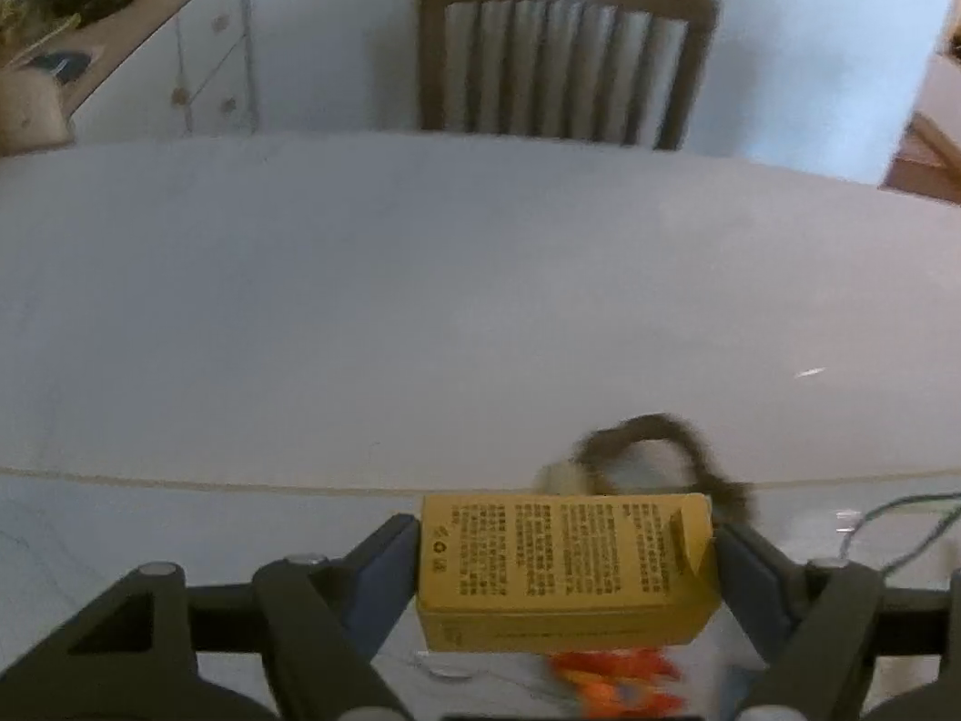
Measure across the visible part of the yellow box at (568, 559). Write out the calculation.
Real size ~ 3.8 cm
Edge pixels: (568, 495), (568, 654)
Size in pixels = 654 - 495 = 159 px
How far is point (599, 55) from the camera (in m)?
0.998
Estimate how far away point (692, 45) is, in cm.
95.1
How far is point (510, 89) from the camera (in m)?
1.013
